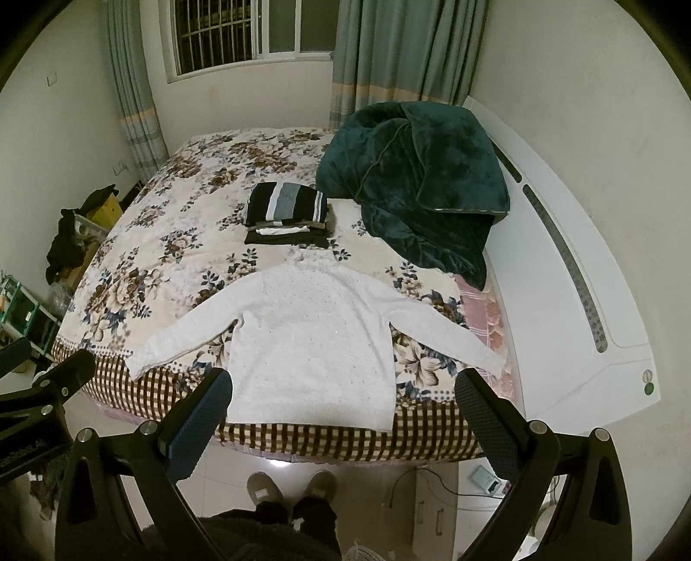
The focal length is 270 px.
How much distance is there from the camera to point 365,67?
3.701 feet

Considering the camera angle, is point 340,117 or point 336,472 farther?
point 340,117

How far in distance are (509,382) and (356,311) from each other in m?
0.53

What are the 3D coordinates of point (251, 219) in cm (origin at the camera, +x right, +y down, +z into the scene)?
(-30.0, -23.8, 79.7)

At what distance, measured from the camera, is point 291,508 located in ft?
2.41

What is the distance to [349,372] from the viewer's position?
0.64m

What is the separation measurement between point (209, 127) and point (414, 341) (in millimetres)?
1977

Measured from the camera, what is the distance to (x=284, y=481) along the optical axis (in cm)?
80.0

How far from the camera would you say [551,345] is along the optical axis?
1.880ft

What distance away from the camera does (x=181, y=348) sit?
0.62m

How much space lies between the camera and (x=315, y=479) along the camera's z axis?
806 mm

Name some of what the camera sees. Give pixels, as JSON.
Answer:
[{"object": "white curved headboard", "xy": [574, 276]}]

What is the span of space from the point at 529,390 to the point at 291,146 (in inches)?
58.80

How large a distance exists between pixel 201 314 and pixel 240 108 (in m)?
1.55

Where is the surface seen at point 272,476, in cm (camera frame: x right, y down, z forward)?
(-27.2, 69.9, 80.8)

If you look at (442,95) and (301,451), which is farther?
(442,95)

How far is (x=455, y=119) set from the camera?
33.20 inches

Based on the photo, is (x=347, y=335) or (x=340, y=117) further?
(x=340, y=117)
